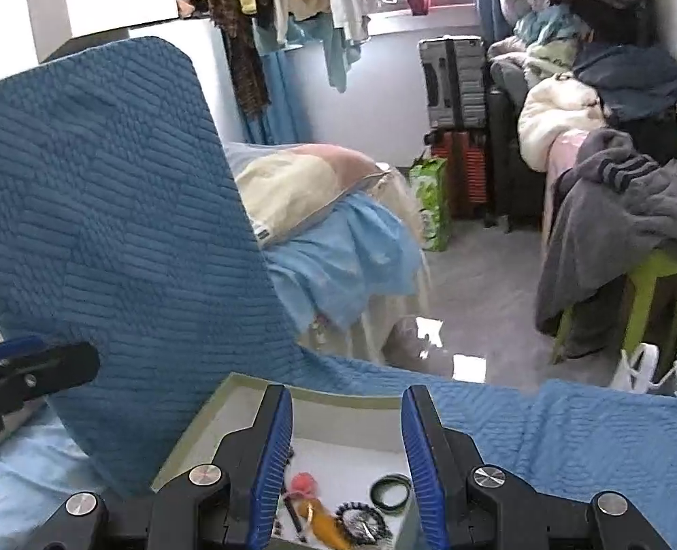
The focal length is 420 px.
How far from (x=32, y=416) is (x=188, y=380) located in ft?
0.664

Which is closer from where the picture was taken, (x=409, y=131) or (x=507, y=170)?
(x=507, y=170)

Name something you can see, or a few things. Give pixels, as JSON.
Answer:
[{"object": "black ring", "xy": [389, 493]}]

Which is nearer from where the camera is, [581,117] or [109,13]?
[581,117]

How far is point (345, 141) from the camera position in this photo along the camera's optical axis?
2.532m

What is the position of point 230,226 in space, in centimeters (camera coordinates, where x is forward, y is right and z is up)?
(51.0, -13.5, 6.1)

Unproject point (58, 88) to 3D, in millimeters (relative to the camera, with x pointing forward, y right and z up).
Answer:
(300, -264, 179)

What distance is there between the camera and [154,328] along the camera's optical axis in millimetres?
408

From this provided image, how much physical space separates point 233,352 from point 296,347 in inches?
4.99

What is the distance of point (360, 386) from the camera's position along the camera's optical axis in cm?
55.5

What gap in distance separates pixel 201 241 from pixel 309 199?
0.840 feet

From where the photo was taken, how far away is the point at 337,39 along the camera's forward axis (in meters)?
1.681

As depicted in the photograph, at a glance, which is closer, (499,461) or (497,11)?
(499,461)

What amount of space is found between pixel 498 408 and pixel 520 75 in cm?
136.4

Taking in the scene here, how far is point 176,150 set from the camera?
1.412 ft

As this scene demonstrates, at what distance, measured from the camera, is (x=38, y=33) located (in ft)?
4.956

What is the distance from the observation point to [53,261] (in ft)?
0.959

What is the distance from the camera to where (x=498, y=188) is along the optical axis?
159.6 cm
